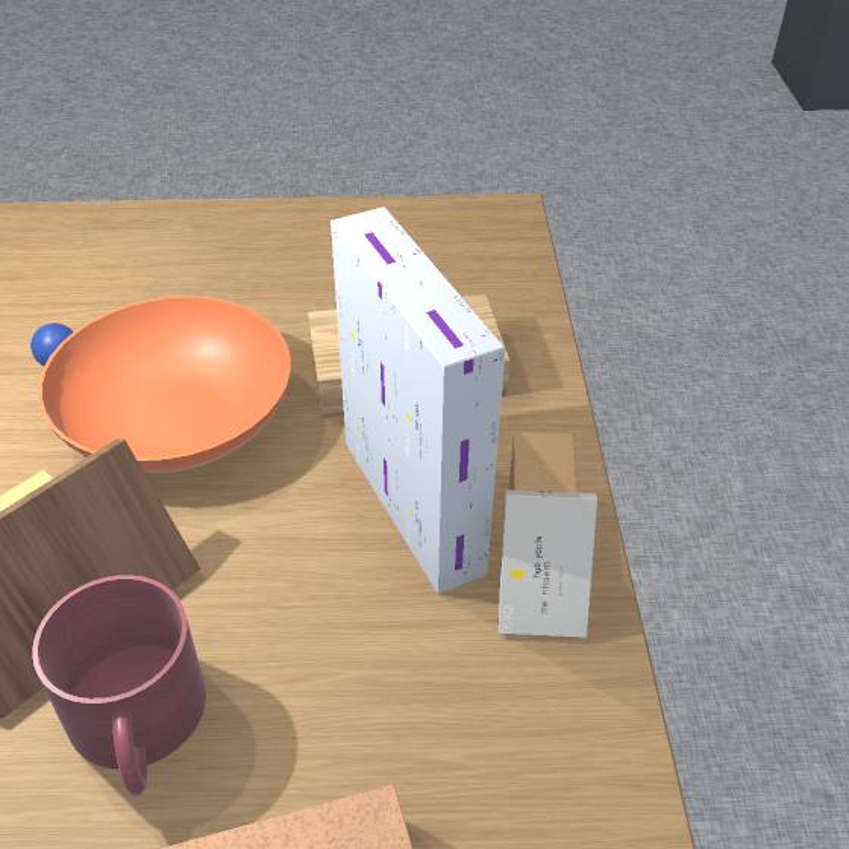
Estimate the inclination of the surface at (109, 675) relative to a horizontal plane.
approximately 0 deg
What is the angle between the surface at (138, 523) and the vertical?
approximately 33 deg
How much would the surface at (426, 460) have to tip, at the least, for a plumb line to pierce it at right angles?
approximately 90 deg
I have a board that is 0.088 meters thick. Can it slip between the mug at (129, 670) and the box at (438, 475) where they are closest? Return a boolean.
true
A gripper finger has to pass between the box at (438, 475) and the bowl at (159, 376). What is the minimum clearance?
approximately 0.047 meters
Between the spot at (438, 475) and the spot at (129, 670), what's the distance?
approximately 0.242 meters
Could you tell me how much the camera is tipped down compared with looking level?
approximately 44 deg
